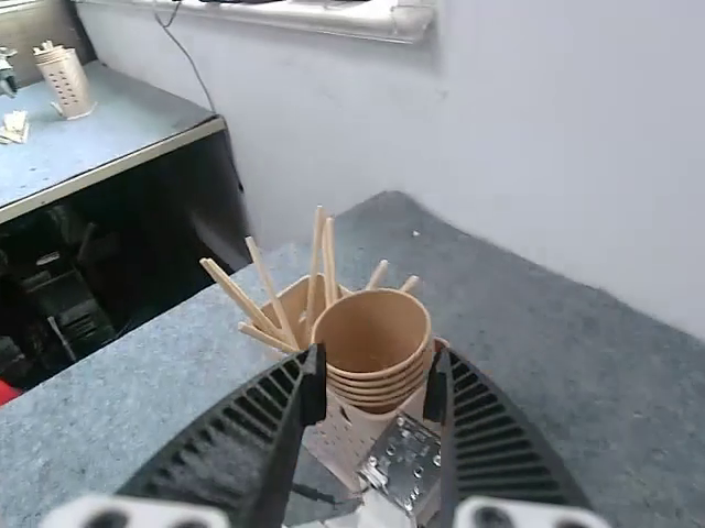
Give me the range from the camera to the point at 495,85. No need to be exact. Approx. 51 cm.
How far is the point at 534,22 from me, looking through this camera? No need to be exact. Approx. 45 cm.
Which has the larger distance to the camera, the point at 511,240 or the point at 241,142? The point at 241,142.
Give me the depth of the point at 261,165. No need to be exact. Approx. 106 cm.
